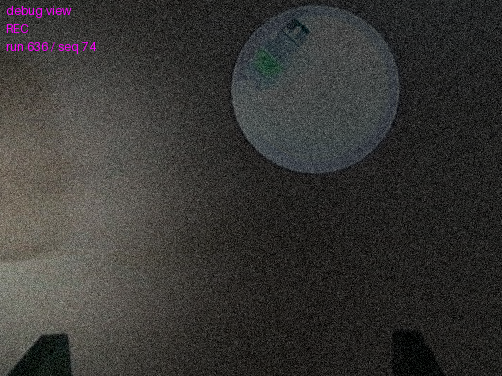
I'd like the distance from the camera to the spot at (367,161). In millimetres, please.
That's 619 mm.
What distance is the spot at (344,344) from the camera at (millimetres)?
669 mm, roughly.
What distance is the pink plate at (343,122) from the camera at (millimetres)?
It's about 607 mm away.
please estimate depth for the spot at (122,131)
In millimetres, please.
It's 635 mm away.
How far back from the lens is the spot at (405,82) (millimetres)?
It's about 596 mm away.
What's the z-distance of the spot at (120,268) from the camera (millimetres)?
Roughly 672 mm.
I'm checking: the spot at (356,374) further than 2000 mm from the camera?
no
